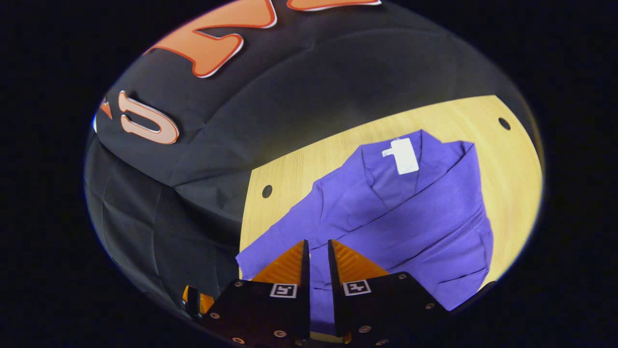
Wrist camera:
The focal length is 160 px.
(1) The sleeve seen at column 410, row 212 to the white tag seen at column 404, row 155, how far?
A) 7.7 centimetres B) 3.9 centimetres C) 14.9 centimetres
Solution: C
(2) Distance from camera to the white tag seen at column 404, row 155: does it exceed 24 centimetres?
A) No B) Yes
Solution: B
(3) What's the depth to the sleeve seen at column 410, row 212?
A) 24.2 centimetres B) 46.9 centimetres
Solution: A
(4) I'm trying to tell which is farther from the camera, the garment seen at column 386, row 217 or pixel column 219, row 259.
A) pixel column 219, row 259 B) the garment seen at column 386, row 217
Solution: A
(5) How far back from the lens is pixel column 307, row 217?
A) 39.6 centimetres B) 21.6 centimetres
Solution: A
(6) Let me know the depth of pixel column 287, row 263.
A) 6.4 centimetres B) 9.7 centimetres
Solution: B
